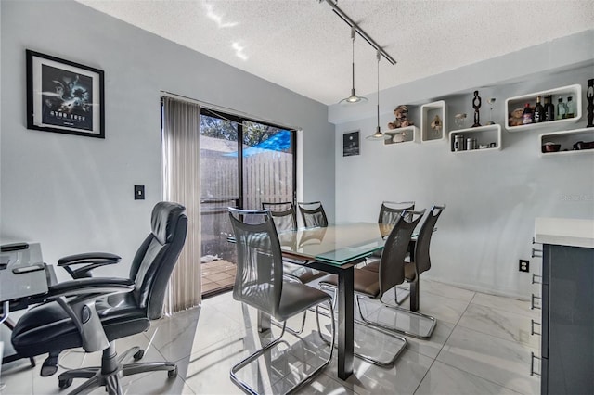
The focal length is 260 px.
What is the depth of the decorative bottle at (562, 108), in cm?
251.6
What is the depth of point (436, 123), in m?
3.266
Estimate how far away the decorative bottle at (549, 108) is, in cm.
253.9
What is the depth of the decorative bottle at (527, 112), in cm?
261.1
